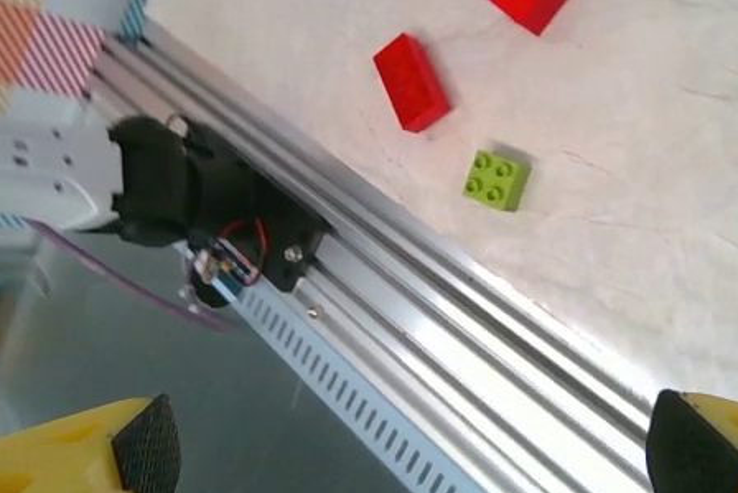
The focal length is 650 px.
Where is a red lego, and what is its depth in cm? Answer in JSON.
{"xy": [414, 88], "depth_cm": 44.9}
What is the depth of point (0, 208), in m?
0.39
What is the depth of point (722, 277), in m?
0.34
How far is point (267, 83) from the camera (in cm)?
56.9
